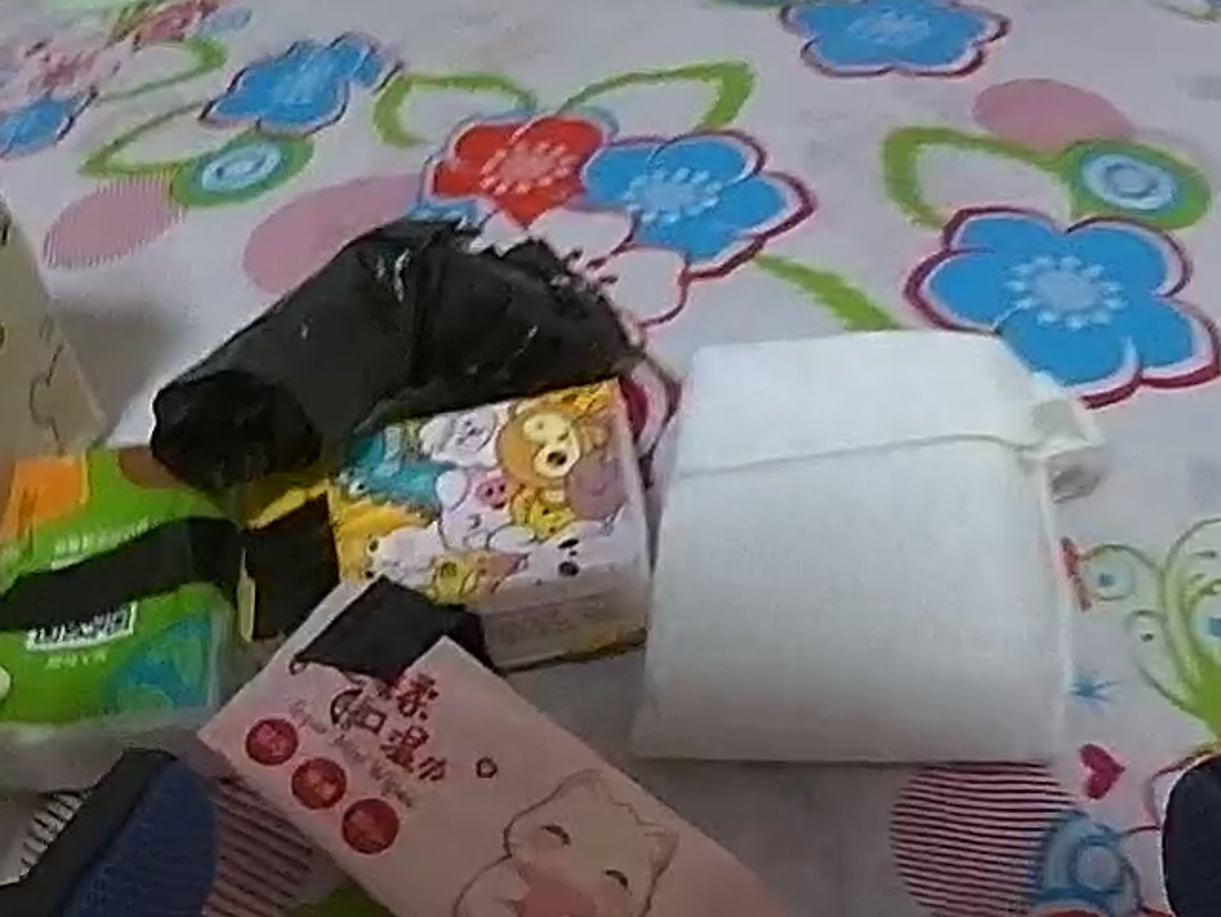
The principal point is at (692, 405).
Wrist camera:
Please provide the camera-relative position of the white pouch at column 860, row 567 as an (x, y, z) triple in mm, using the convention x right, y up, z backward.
(29, -22, -194)

